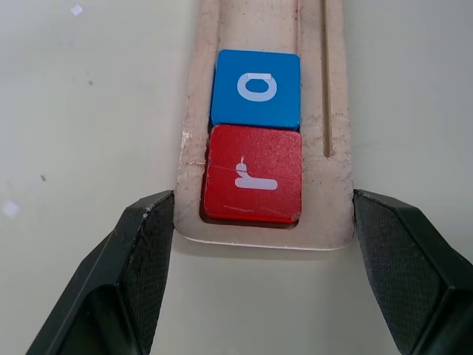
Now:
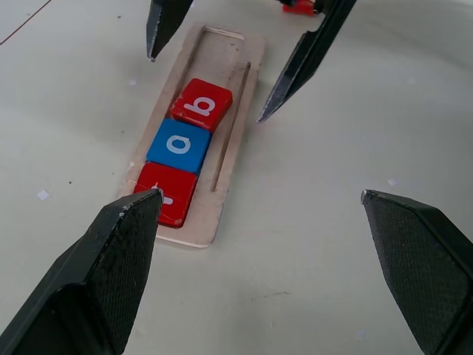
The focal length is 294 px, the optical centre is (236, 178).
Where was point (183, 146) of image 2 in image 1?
moved
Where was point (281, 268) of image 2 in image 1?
hidden
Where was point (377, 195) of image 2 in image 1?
on the gripper
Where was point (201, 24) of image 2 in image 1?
out of view
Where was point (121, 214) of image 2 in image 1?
on the gripper
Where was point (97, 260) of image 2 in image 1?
on the gripper
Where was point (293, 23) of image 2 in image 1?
out of view
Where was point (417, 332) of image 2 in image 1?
on the gripper
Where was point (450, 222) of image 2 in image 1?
on the gripper
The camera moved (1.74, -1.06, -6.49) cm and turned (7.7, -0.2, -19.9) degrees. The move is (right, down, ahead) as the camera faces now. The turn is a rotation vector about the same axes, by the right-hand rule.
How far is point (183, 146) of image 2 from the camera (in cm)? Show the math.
In image 1: it moved, so can't triangulate
Depth by eye ≈ 17.6 cm
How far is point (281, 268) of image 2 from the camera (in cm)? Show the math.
In image 1: hidden, so can't triangulate
Depth by eye ≈ 16.0 cm
